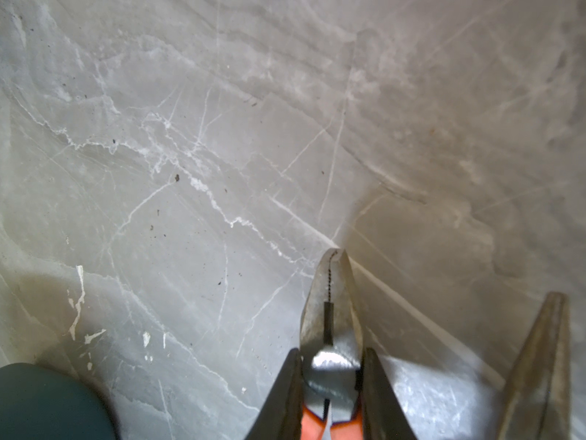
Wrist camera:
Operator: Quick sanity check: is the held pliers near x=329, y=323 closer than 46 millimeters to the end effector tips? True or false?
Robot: True
